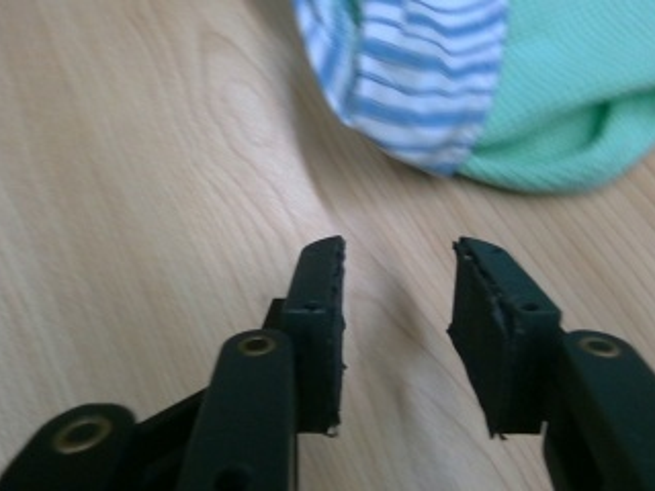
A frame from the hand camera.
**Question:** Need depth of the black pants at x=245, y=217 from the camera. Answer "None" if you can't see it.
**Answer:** None

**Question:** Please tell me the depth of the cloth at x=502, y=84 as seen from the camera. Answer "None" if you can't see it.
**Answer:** 14.5 centimetres

